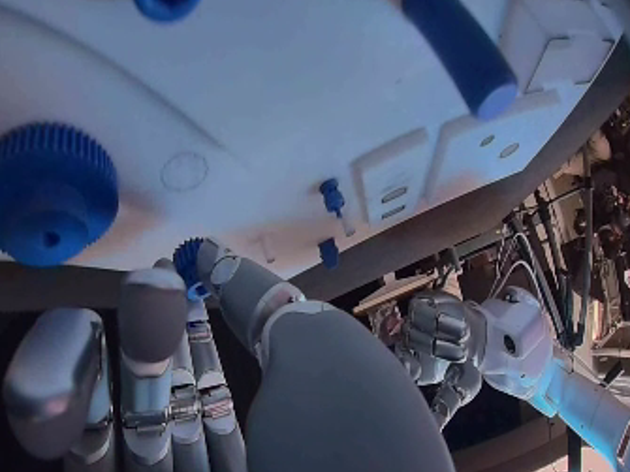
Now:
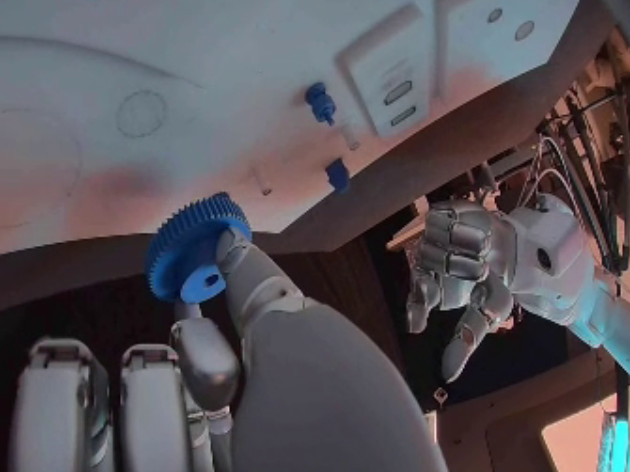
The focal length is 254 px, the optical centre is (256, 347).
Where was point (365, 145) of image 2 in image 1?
[358, 231]
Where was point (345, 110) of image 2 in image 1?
[348, 203]
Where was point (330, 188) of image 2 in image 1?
[318, 260]
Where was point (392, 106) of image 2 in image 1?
[386, 204]
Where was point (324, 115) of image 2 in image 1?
[334, 207]
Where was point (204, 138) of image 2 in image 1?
[228, 205]
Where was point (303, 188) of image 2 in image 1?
[298, 259]
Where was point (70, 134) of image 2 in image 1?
[117, 170]
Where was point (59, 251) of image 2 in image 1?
[66, 272]
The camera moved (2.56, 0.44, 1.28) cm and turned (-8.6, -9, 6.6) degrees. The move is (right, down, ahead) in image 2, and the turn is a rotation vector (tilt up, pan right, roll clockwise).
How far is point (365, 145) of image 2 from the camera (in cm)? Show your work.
Same point in image 1: (358, 231)
Lens distortion: too large to triangulate
Depth ≈ 20.1 cm
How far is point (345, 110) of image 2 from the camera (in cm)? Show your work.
Same point in image 1: (348, 203)
Lens distortion: too large to triangulate
Depth ≈ 14.5 cm
